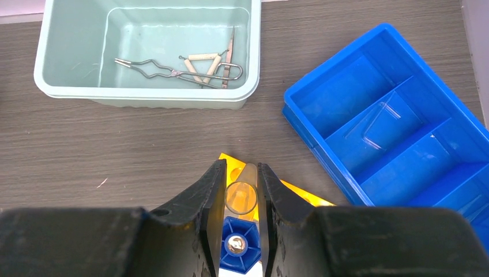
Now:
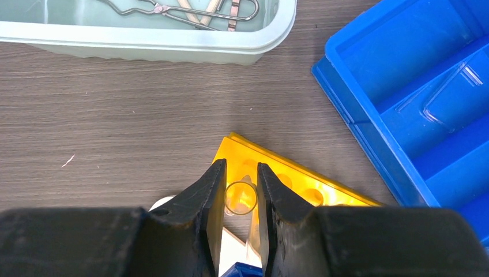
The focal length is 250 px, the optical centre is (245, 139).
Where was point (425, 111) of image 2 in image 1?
[364, 137]
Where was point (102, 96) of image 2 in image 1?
[131, 133]
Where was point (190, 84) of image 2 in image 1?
[195, 124]
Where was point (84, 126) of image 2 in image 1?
[116, 156]
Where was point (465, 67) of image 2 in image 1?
[386, 106]
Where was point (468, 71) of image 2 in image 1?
[389, 108]
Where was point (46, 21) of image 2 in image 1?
[99, 84]
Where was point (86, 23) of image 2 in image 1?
[123, 84]
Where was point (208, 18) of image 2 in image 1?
[208, 79]
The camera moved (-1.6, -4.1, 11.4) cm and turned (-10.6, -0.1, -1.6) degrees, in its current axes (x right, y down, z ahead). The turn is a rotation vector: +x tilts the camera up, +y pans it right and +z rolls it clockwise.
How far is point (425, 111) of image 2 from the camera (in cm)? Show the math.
In image 1: (364, 137)
Lens distortion: small
Corrected for the turn = (364, 137) rotated by (10.6, 0.1, 1.6) degrees = (367, 94)
Parallax in x = 367 - 425 = -58 px
Pixels from centre = 367 - 245 = 122 px
Depth = (focal length × move right - pixels from centre × move ahead) / parallax = (250 × (-1.6) - 122 × 11.4) / (-58) = (-400 - 1390.8) / (-58) = -1790.8 / (-58) = 30.9 cm
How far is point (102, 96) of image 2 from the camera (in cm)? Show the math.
In image 1: (131, 133)
Lens distortion: small
Corrected for the turn = (131, 133) rotated by (10.6, 0.1, 1.6) degrees = (130, 83)
Parallax in x = 130 - 102 = 28 px
Pixels from centre = 130 - 245 = -115 px
Depth = (focal length × move right - pixels from centre × move ahead) / parallax = (250 × (-1.6) - (-115) × 11.4) / 28 = (-400 - (-1311)) / 28 = 911 / 28 = 32.5 cm
